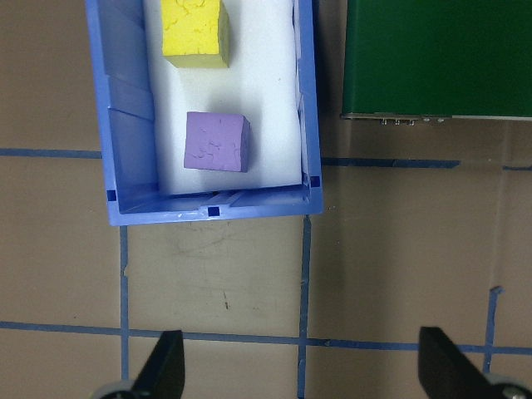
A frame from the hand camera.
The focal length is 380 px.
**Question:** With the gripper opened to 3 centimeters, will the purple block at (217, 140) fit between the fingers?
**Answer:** No.

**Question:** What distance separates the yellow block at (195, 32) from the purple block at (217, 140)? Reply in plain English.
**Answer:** Measured in 3D, the distance from the yellow block at (195, 32) to the purple block at (217, 140) is 10.8 centimeters.

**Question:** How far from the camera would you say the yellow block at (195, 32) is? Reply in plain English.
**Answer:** The camera's distance to the yellow block at (195, 32) comes out to 38.2 centimeters.

